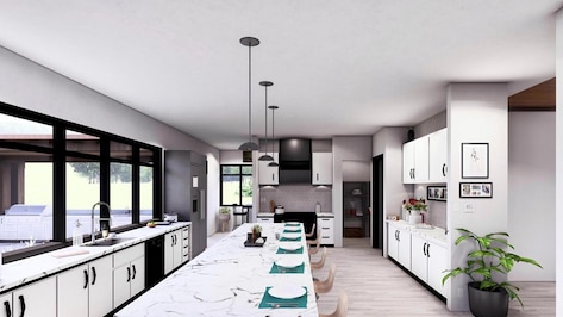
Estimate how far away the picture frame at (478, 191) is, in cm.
414.5
